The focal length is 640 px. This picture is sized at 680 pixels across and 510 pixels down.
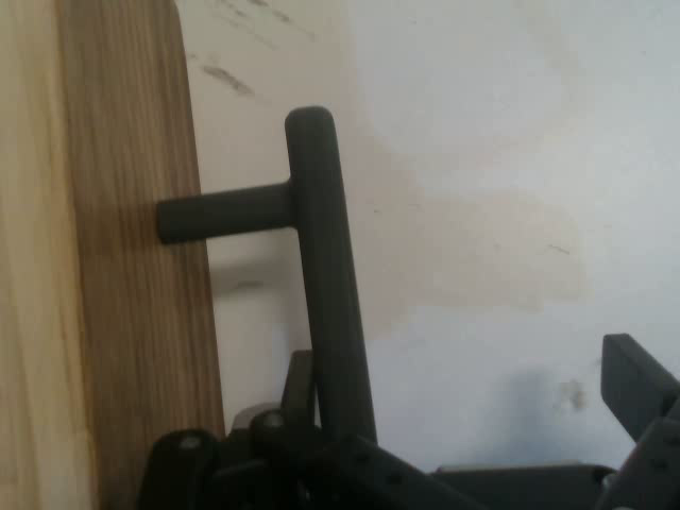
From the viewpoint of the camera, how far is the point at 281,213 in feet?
0.562

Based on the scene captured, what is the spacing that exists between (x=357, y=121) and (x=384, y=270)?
61 millimetres

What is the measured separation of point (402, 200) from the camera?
9.87 inches

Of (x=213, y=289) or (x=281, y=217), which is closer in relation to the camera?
(x=281, y=217)

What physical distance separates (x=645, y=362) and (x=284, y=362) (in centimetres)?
13.2

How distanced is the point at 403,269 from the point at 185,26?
13.4cm

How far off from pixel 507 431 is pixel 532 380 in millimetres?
21

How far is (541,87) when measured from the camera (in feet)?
0.827

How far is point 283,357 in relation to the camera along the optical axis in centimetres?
24.6

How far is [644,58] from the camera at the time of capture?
0.250 metres

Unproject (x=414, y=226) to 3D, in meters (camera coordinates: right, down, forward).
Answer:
(0.029, -0.011, 0.249)

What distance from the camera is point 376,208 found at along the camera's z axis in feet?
0.824

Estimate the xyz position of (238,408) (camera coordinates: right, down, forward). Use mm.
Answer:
(-39, 59, 245)

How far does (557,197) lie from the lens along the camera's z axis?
0.807ft

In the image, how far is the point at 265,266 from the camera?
0.824ft

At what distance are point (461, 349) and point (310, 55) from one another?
13.1cm

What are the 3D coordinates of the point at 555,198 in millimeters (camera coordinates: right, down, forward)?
(82, -21, 246)

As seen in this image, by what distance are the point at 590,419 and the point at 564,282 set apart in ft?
0.165

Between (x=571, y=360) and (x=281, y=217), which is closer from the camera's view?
(x=281, y=217)

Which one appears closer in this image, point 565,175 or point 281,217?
point 281,217

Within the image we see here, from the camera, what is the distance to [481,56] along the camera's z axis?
0.838 feet
